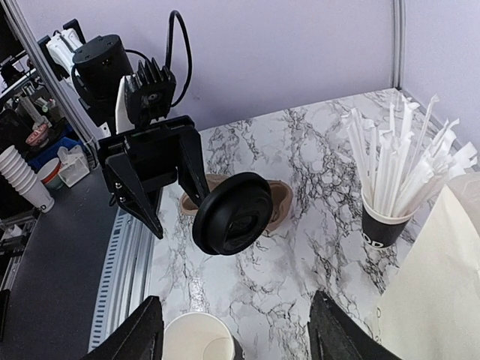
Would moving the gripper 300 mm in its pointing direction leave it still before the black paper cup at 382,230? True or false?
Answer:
False
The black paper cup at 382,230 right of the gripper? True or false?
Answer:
True
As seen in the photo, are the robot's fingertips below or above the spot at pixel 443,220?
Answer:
Below
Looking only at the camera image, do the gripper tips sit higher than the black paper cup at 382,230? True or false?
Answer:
False
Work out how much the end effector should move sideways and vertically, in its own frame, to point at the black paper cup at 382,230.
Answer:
Right 205 mm, down 114 mm
